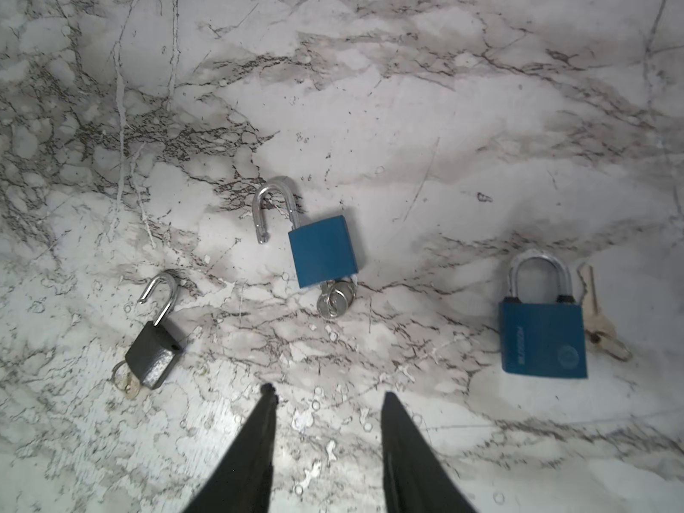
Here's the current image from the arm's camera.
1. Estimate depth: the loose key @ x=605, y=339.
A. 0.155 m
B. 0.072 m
A.
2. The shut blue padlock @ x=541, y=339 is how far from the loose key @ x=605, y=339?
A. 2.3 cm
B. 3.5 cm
B.
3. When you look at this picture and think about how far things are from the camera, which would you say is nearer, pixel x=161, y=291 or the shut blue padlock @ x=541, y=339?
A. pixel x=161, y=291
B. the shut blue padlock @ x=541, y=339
B.
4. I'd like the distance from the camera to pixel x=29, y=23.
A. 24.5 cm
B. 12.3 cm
A.
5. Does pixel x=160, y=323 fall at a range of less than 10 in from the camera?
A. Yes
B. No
A.
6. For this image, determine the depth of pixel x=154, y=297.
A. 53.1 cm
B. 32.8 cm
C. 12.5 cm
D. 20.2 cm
D.
